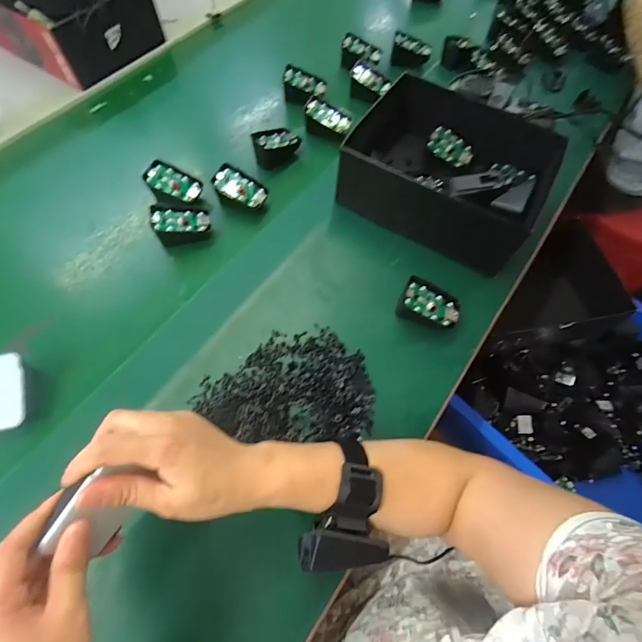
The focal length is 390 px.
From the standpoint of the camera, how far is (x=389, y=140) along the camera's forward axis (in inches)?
20.50

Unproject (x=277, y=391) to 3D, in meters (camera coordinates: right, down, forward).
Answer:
(-0.045, 0.073, 0.400)

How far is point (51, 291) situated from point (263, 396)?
1.284ft

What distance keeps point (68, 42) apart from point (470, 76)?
0.566m

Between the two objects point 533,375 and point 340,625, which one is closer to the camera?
point 340,625

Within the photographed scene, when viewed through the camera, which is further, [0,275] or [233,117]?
[233,117]

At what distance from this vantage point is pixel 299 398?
400 mm

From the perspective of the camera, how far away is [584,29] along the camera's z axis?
0.666 metres

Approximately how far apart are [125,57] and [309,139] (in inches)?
12.91

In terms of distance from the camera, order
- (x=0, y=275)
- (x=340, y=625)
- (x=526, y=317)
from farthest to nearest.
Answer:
(x=526, y=317) → (x=0, y=275) → (x=340, y=625)

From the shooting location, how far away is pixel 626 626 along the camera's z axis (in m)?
0.162

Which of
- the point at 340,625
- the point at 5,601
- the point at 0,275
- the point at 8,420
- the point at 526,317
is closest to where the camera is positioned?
the point at 5,601

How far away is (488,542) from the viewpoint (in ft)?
0.887

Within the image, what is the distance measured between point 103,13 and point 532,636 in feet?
2.672

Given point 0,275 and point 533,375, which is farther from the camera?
point 533,375

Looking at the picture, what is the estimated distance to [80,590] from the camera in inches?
9.38

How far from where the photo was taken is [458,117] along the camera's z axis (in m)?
0.528

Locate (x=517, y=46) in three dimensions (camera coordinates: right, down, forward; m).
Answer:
(0.319, -0.447, 0.629)

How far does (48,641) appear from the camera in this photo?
0.699 feet

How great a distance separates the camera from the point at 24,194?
0.503 m

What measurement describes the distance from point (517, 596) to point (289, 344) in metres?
0.285

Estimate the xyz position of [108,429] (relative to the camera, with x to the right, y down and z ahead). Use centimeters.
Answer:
(-15.4, 7.9, 28.0)

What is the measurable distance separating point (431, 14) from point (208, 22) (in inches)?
16.46
